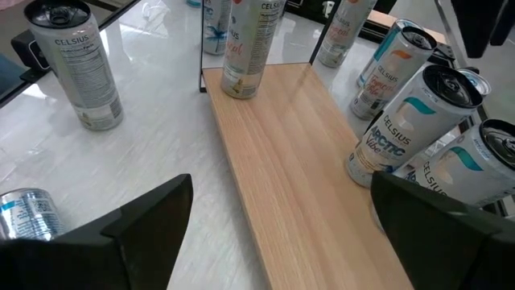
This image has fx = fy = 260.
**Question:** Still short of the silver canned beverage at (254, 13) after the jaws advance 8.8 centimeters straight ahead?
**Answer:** Yes

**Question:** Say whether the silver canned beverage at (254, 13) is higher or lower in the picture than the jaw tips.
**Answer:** The silver canned beverage at (254, 13) is higher in the picture.

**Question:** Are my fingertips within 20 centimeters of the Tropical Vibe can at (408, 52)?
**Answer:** No

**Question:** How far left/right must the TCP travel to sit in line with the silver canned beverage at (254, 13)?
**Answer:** Lining my fingers up with the silver canned beverage at (254, 13) takes a sideways move of 0.013 meters to the left.

